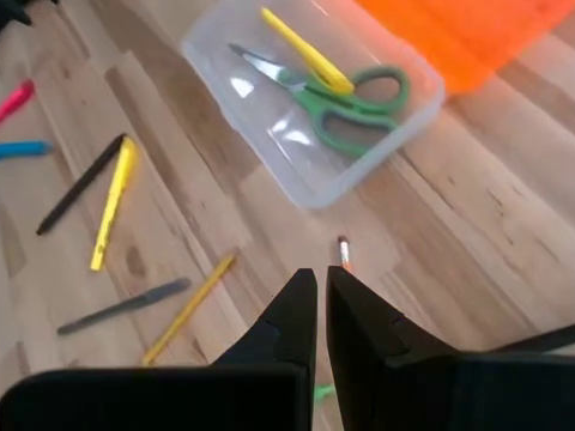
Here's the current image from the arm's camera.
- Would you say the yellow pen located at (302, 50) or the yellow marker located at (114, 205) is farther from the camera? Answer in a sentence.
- Measured from the camera, the farther of the yellow pen located at (302, 50) and the yellow marker located at (114, 205) is the yellow marker.
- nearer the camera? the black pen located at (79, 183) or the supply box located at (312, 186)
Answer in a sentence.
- Out of the black pen located at (79, 183) and the supply box located at (312, 186), closest to the camera is the supply box.
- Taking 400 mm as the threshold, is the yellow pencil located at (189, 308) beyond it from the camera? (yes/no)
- no
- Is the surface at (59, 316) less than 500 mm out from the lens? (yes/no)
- yes
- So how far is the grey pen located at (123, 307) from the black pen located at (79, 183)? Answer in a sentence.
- From the grey pen located at (123, 307) to the black pen located at (79, 183) it is 147 mm.
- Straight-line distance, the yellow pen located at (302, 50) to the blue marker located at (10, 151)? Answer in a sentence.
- The distance from the yellow pen located at (302, 50) to the blue marker located at (10, 151) is 373 mm.
